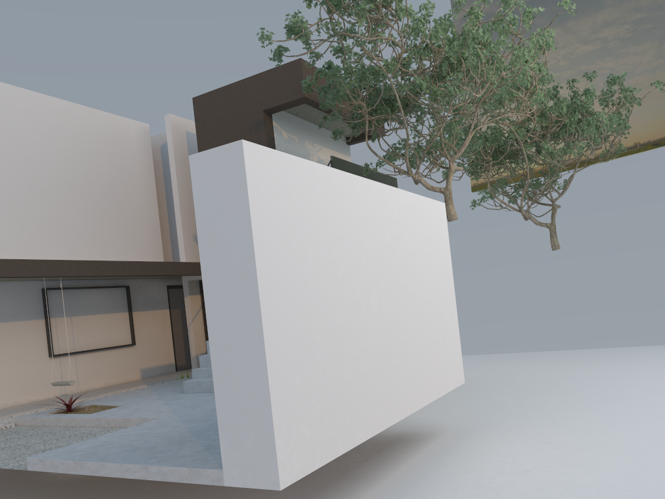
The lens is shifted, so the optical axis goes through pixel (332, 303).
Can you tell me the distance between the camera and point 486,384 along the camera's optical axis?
11.0 meters

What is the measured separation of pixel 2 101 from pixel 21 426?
6125 mm

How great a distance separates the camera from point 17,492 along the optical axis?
6.92 meters

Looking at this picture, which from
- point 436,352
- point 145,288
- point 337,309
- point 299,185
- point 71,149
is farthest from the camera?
point 145,288

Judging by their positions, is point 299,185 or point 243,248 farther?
point 299,185

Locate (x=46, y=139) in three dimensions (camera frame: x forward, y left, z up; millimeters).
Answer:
(11031, 5504, 3161)

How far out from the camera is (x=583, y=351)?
47.4ft

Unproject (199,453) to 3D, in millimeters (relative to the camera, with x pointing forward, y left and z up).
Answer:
(4663, 1080, -1215)

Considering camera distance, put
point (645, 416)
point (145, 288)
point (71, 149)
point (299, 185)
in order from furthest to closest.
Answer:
point (145, 288) > point (71, 149) > point (645, 416) > point (299, 185)

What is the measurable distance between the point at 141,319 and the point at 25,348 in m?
2.73

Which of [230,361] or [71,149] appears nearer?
[230,361]

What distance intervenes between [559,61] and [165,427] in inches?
741

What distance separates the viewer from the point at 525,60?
8300 millimetres

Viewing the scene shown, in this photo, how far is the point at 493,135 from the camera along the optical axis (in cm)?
1361

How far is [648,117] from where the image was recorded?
1748cm

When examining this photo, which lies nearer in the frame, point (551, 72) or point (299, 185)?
point (299, 185)

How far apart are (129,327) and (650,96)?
16375 millimetres

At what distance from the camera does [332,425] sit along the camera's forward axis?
4490 millimetres

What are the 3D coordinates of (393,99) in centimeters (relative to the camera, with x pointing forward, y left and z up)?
(983, -104, 351)

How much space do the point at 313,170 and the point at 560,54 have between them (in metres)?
18.1

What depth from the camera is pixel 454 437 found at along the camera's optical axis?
23.8 feet

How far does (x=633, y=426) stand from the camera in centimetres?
686

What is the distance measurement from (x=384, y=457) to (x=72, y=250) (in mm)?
7863
